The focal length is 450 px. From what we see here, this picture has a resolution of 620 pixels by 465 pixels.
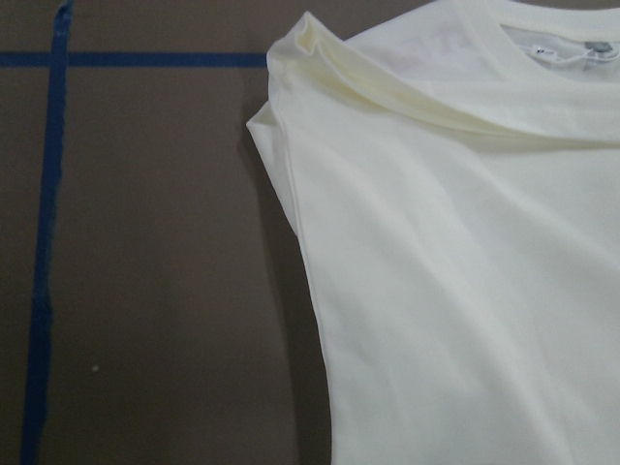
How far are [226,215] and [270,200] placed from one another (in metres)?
0.03

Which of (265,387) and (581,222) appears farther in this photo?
(581,222)

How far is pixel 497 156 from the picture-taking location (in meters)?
0.27

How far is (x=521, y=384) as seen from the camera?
236 mm

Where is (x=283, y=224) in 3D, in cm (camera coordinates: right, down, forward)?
(-1.5, -0.6, 24.8)

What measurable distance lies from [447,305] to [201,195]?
0.475 feet

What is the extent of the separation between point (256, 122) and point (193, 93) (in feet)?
0.13

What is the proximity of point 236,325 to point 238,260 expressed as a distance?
34mm

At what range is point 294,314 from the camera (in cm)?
23.8

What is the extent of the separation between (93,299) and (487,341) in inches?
8.06

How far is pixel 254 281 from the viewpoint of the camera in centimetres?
23.9

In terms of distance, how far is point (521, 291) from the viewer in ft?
0.83

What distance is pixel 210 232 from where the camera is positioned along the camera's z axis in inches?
9.55

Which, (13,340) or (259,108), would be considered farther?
(259,108)

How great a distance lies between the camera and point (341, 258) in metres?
0.24

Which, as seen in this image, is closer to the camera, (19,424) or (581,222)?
(19,424)

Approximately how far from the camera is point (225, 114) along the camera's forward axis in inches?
10.20

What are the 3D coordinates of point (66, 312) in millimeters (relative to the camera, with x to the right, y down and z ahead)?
(-122, 39, 225)

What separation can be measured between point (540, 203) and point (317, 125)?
0.14 metres

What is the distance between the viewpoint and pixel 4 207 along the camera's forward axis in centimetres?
23.2

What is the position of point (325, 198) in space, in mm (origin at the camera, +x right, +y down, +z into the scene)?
(9, -20, 249)
